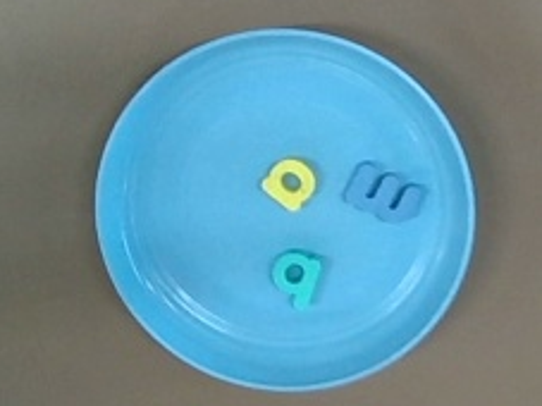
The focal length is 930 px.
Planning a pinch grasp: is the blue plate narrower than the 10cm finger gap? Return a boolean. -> False
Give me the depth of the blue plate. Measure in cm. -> 51.3cm
